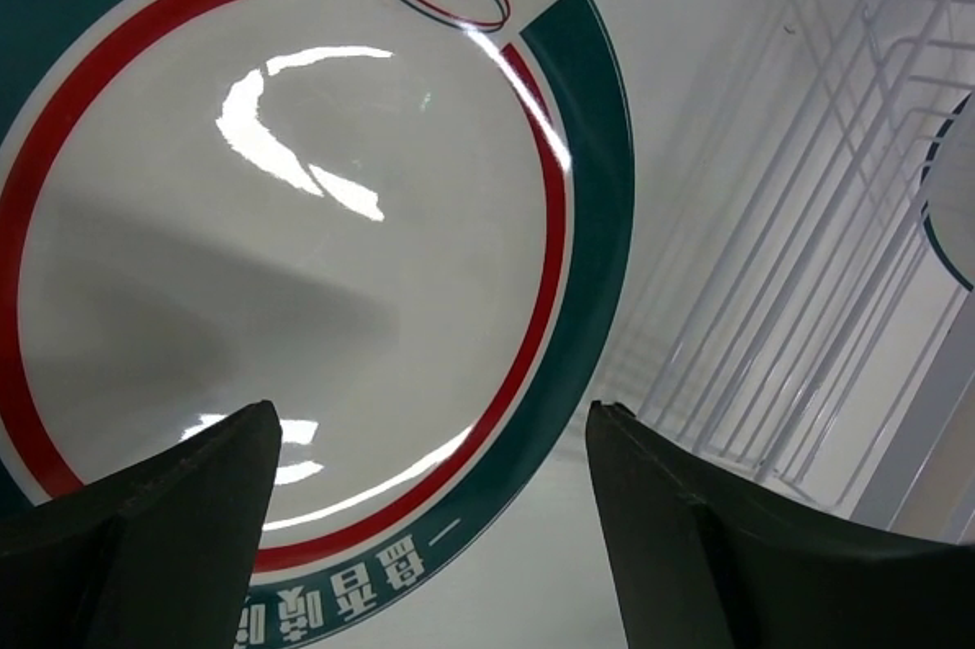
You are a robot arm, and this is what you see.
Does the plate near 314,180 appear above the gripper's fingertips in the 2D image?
Yes

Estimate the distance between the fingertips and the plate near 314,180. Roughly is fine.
About 63 millimeters

